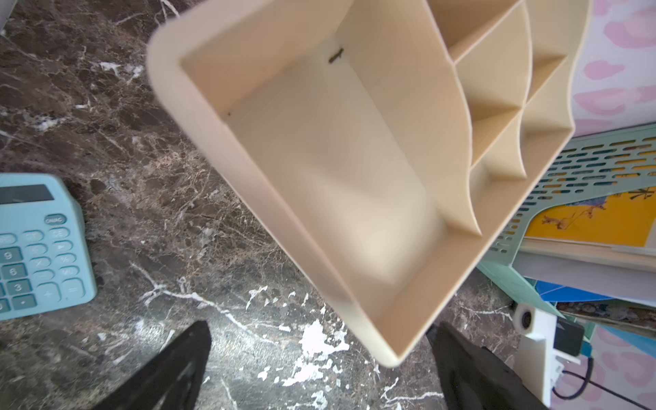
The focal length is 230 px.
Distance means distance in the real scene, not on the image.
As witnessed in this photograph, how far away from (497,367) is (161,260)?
0.354m

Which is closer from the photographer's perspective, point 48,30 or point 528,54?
point 528,54

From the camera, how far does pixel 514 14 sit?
10.5 cm

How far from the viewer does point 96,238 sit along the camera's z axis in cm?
28.0

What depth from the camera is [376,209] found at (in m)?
0.144

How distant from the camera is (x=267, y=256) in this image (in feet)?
1.142

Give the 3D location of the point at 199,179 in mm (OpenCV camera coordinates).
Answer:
(-166, -32, 314)

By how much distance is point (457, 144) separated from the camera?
11.2 cm

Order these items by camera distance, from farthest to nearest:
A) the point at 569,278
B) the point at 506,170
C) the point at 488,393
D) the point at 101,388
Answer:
the point at 569,278 > the point at 101,388 > the point at 506,170 > the point at 488,393

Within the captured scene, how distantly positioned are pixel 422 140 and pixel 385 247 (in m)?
0.064

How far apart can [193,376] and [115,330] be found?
0.310 meters

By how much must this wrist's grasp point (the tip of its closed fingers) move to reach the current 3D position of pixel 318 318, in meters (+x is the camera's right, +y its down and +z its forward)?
(-0.003, 0.126, 0.284)

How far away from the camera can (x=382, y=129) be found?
0.142 metres

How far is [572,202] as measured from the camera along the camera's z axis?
14.64 inches

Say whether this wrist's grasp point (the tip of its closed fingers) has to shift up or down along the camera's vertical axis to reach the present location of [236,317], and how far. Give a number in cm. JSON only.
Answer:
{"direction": "down", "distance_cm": 10.4}

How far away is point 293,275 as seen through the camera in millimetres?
364

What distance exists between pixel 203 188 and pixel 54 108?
0.176 metres

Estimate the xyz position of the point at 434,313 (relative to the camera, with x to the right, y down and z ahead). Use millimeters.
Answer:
(63, 57, 127)

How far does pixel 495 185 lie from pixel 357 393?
1.358 feet

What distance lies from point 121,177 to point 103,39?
155 millimetres

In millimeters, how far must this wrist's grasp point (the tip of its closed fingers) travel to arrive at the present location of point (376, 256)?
65

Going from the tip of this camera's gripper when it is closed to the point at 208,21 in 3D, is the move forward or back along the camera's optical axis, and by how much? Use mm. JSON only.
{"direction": "back", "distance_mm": 37}

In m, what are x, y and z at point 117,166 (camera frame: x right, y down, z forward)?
(-0.251, -0.045, 0.284)

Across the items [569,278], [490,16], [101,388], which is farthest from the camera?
[569,278]

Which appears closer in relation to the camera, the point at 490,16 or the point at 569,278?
the point at 490,16

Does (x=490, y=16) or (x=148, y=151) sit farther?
(x=148, y=151)

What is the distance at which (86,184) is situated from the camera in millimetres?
275
